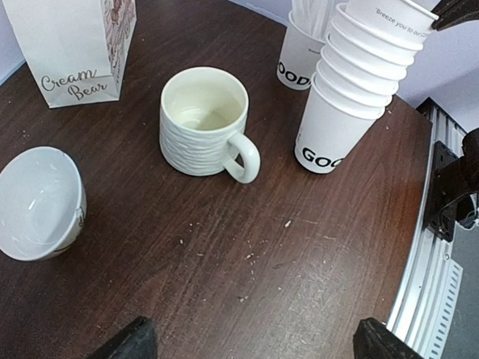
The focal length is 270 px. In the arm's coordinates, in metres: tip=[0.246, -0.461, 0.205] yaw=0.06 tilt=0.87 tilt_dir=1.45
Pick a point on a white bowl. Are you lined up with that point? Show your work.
White bowl: at (37, 206)
Where the gripper would land if lowered vertically: (217, 319)
Offset right in the image ≈ -0.219 m
Offset up in the image ≈ 0.095 m
Image right, in the arm's axes = (cos(yaw), sin(yaw)) = (cos(0.06), sin(0.06)) = (0.998, 0.060)
Image up, in the arm's axes = (-sin(yaw), cos(yaw)) = (-0.060, 0.998)
Move = offset right * image right + offset up * image up = -0.219 * (0.998, 0.060) + 0.095 * (-0.060, 0.998) = (-0.224, 0.082) m
Target = tip + move = (0.246, -0.461) + (-0.224, 0.082) = (0.022, -0.379) m
Length of the move = sqrt((-0.224)^2 + 0.082^2) = 0.239 m
Lined up (within 0.02 m)? 0.239 >= 0.02, so no
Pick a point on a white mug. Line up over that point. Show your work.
White mug: at (203, 99)
Where the gripper would land if lowered vertically: (217, 319)
Offset right in the image ≈ -0.036 m
Offset up in the image ≈ 0.250 m
Image right, in the arm's axes = (cos(yaw), sin(yaw)) = (cos(0.06), sin(0.06)) = (0.998, 0.060)
Image up, in the arm's axes = (-sin(yaw), cos(yaw)) = (-0.060, 0.998)
Move = offset right * image right + offset up * image up = -0.036 * (0.998, 0.060) + 0.250 * (-0.060, 0.998) = (-0.051, 0.247) m
Target = tip + move = (0.246, -0.461) + (-0.051, 0.247) = (0.195, -0.214) m
Length of the move = sqrt((-0.051)^2 + 0.247^2) = 0.252 m
Lined up to begin with (within 0.02 m)? 0.252 >= 0.02, so no
